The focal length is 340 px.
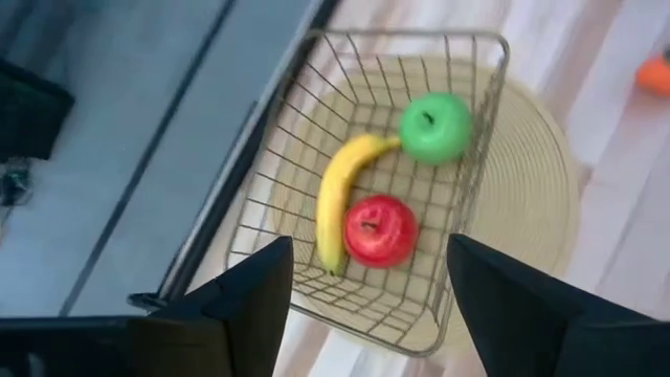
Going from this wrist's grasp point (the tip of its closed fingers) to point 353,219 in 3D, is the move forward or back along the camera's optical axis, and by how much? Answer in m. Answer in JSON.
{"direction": "forward", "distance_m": 0.252}

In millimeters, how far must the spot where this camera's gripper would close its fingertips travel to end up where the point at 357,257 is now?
258

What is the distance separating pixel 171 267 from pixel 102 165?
6.560 feet

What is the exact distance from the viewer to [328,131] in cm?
47.7

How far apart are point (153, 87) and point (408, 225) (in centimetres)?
221.0

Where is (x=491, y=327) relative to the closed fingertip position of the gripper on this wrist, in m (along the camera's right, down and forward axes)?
(0.027, 0.013, -0.029)

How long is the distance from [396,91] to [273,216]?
0.243 meters

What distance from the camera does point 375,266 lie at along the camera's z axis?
35.9 cm

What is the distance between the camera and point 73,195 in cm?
213.8

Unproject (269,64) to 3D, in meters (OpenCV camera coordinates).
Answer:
(-0.355, -0.661, 1.750)

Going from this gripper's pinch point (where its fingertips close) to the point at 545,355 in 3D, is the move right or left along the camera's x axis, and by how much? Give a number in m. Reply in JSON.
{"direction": "right", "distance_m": 0.029}

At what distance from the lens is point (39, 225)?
2205mm

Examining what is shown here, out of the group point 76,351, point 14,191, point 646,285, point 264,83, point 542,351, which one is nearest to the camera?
point 76,351

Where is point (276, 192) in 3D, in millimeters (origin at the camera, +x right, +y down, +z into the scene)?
(-89, 0, 492)

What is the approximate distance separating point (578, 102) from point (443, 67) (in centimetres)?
16.1

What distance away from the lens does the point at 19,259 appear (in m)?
2.200

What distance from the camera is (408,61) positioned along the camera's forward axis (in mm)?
466

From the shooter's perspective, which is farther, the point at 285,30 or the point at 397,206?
the point at 285,30

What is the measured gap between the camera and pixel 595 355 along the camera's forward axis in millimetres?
52

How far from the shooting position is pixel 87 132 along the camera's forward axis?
2223 mm

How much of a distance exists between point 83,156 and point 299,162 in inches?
92.19

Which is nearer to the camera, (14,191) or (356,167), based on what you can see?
(356,167)

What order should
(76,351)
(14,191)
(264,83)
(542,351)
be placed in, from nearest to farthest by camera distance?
(76,351) → (542,351) → (264,83) → (14,191)

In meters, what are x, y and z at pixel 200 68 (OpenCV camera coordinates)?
(-0.796, -0.715, 1.950)

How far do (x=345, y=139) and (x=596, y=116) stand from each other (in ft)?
0.952

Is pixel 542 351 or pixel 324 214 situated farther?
pixel 324 214

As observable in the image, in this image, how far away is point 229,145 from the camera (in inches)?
67.73
